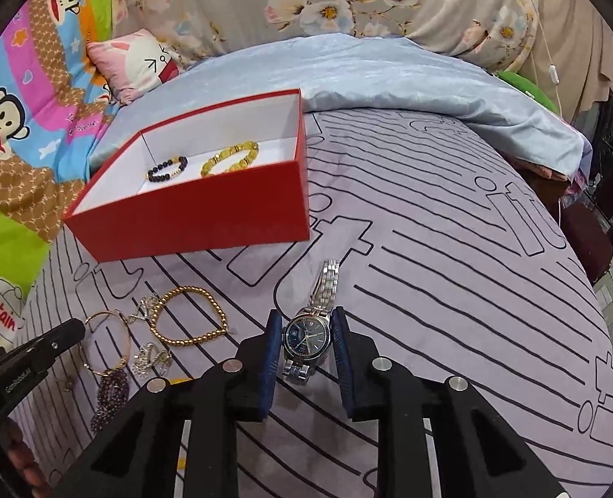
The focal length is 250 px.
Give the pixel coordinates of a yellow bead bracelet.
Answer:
[230, 158]

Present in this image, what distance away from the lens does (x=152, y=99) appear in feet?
1.795

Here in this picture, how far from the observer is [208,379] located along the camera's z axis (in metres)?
0.068

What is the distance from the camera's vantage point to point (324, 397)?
4.71 inches

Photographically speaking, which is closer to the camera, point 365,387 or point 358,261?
point 365,387

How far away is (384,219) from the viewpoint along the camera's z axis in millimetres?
194

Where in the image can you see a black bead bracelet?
(167, 168)

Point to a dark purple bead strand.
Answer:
[109, 393]

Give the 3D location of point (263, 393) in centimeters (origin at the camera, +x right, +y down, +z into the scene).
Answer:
(-1.3, 4.4, 6.8)

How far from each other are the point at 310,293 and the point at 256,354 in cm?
7.9

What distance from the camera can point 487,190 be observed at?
0.662 ft

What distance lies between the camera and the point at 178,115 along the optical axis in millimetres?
269

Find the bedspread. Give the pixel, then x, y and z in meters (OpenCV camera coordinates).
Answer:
[449, 307], at (0.091, 0.037, 0.140)

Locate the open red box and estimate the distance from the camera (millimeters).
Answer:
(191, 221), 168 millimeters

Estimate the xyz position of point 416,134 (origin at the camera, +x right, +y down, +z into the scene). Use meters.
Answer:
(0.142, -0.150, 0.284)

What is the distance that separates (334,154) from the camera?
0.262 metres

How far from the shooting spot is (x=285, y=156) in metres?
0.272

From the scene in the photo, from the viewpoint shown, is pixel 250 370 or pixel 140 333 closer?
pixel 250 370

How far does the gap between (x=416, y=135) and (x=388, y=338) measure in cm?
26.2

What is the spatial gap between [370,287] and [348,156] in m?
0.158

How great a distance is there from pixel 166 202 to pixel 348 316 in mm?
140

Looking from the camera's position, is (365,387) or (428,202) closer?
(365,387)

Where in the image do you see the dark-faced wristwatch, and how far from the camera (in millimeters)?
(307, 335), 115 millimeters
